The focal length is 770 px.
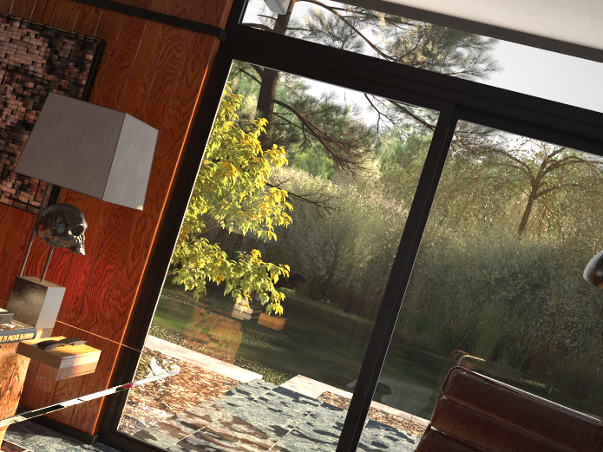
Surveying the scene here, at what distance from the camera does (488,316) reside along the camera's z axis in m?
3.29

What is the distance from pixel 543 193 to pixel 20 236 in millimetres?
2379

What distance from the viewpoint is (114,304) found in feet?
11.4

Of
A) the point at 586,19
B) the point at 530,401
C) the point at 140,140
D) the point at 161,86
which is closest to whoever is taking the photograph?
the point at 140,140

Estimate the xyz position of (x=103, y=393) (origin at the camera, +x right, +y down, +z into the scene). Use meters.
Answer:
(-0.51, 0.43, 1.96)

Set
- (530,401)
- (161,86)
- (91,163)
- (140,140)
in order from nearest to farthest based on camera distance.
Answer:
(91,163)
(140,140)
(530,401)
(161,86)

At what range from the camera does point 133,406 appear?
3506mm

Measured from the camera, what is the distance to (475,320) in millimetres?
3297

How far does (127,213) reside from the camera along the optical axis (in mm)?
3503

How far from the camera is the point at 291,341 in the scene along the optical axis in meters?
3.39

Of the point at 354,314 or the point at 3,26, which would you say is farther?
the point at 3,26

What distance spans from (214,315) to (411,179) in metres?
1.07

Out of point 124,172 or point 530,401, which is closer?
point 124,172

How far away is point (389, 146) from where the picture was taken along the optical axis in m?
3.38

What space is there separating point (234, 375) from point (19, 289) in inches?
49.7

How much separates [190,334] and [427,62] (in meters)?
1.61

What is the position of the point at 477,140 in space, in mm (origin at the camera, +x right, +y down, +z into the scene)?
(761, -368, 3358)

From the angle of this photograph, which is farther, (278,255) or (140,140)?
(278,255)

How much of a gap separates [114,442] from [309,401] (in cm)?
93

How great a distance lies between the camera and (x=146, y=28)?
3.56 metres

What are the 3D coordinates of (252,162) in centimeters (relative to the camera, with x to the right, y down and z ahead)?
(-23, -29, 349)

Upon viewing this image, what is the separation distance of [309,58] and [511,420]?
69.6 inches

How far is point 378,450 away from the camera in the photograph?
3.33m
